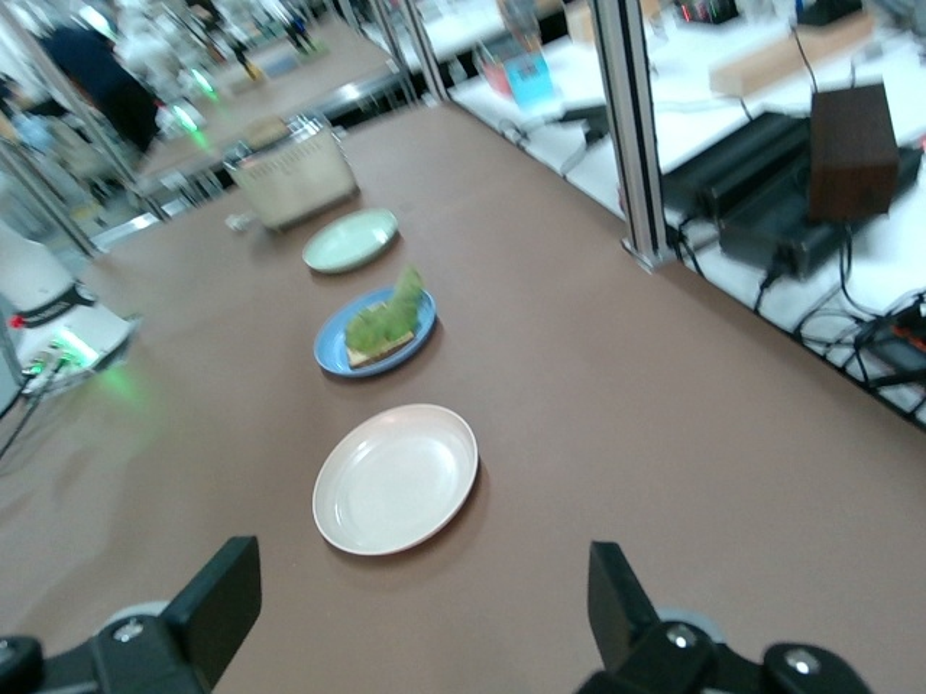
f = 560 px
Side to side, the width of the white plate @ (397,477) is about 0.196 m.
When the blue plate @ (329,343) and the white plate @ (397,477) are compared by camera distance, the farther is the blue plate.
